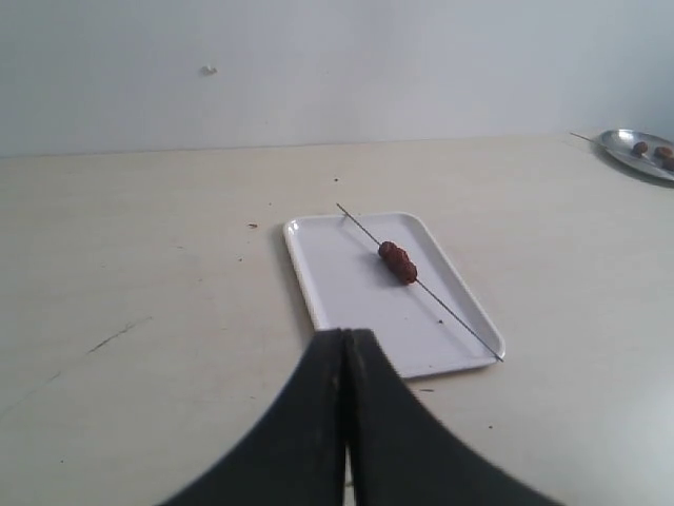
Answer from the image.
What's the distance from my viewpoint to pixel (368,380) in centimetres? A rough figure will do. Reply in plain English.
That's 9 cm.
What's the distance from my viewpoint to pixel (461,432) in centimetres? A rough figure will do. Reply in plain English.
That's 47 cm.
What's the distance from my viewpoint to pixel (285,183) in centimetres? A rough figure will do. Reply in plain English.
That's 75 cm.
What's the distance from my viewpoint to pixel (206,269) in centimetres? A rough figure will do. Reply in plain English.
That's 59 cm.
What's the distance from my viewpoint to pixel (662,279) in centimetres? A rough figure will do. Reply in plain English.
That's 70 cm.
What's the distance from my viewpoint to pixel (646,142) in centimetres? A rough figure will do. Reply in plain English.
That's 105 cm.
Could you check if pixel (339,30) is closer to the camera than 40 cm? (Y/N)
N
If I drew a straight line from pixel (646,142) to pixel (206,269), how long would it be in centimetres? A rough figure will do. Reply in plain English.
roughly 93 cm
